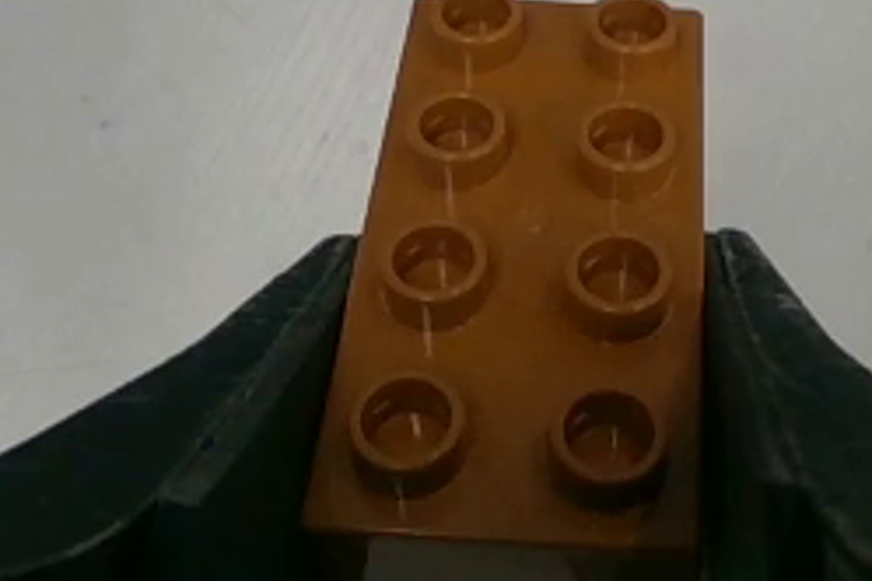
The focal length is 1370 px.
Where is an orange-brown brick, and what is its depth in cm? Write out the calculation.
Position in the image: (513, 428)
Opposite edges: (354, 283), (696, 302)
Apparent size = √((696 - 354)² + (302 - 283)²) = 343 px
Physical size ≈ 3.0 cm
Distance from the camera = focal length · physical size / apparent size = 1370 · 3.0 / 343 = 12.0 cm
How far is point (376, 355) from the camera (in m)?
0.114
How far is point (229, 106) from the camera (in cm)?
32.3
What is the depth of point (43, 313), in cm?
30.0
